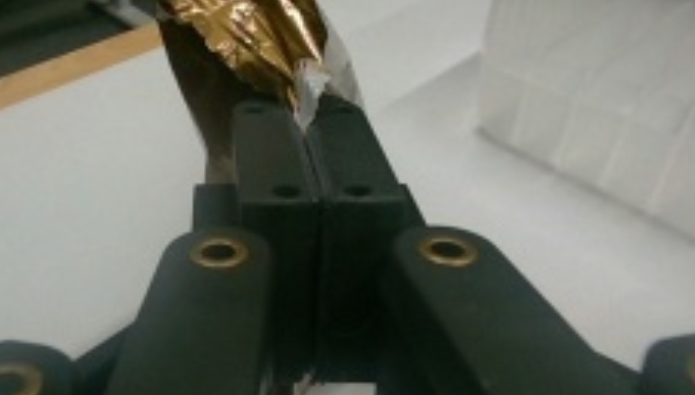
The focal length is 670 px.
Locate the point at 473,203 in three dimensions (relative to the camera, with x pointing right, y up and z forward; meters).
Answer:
(0.064, -0.003, 0.361)

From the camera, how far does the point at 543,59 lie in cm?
42.0

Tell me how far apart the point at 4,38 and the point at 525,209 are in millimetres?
1890

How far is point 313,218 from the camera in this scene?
8.4 cm

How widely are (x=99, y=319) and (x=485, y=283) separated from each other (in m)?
0.24

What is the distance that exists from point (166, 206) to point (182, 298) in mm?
277

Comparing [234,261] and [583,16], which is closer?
[234,261]

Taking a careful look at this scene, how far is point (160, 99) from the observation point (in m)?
0.41

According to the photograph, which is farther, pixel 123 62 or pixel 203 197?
pixel 123 62

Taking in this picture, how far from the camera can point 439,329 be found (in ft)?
0.22

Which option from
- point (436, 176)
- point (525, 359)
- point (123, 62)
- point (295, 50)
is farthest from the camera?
point (123, 62)

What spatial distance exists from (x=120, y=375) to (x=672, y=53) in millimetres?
447

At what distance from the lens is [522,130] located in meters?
0.38

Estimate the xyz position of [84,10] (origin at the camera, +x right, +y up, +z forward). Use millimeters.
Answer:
(-833, 593, 1991)

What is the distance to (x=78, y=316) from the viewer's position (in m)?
0.28

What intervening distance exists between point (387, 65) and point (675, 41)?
17.4 centimetres

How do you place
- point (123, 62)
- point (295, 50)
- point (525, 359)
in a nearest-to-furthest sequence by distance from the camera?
point (525, 359) → point (295, 50) → point (123, 62)

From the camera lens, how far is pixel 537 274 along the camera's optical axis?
0.33m

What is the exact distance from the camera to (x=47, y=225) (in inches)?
12.37

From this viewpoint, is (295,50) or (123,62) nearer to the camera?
(295,50)

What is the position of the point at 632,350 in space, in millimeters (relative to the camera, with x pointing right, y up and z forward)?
(116, -63, 297)

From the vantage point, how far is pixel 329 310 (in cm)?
8.9

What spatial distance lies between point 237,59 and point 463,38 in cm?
41.3
